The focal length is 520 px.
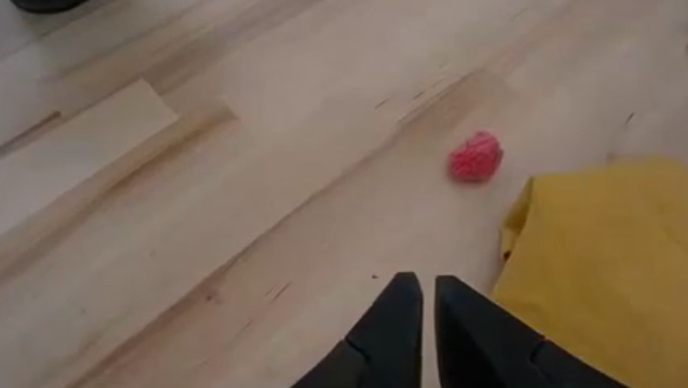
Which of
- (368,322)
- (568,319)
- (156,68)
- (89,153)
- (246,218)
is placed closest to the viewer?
(368,322)

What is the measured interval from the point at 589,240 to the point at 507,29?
17.3cm

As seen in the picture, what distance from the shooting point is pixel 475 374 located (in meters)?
0.074

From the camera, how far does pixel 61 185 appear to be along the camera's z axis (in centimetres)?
29.7

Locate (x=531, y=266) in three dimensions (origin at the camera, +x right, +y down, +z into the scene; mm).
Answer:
(85, 33, 230)

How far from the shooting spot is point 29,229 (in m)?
0.284

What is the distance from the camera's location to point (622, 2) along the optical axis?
35.4 centimetres

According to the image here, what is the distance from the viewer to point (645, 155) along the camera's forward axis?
29.4 centimetres

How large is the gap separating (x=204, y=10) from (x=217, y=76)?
59 mm

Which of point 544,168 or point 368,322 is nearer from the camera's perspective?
point 368,322

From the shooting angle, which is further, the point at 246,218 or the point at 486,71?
the point at 486,71

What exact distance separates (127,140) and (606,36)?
310 millimetres

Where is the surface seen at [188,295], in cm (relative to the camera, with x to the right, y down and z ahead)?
(-7.7, 5.1, 26.4)

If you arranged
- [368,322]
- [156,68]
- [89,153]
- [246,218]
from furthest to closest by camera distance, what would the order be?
[156,68] > [89,153] > [246,218] > [368,322]

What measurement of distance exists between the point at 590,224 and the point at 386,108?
0.137 meters

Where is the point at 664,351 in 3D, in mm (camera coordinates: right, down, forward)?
(135, 66, 207)

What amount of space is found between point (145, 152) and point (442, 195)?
171mm

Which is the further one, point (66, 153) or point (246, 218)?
point (66, 153)

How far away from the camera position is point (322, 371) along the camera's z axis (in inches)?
2.60

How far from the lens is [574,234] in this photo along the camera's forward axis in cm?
23.0

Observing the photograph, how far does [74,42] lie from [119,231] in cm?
14.4

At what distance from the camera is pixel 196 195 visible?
29.1 cm

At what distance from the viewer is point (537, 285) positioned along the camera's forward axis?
22.6cm
